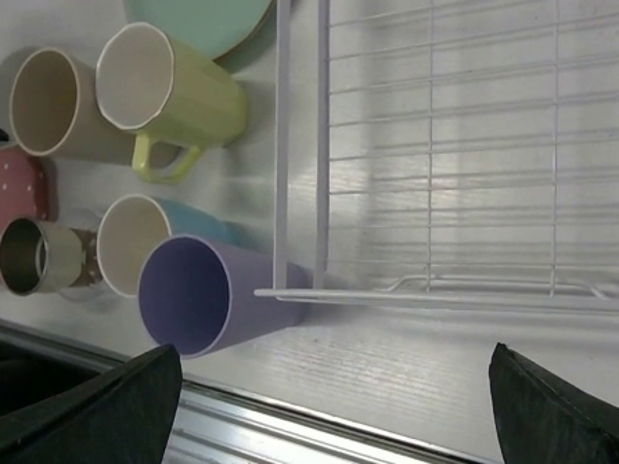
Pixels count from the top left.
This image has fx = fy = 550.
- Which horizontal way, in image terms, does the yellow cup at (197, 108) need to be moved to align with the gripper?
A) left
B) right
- B
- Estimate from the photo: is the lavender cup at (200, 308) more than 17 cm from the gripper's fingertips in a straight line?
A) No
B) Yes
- B
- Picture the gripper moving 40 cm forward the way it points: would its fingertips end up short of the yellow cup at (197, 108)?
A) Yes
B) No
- B
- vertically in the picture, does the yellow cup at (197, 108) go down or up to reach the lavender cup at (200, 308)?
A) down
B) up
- A
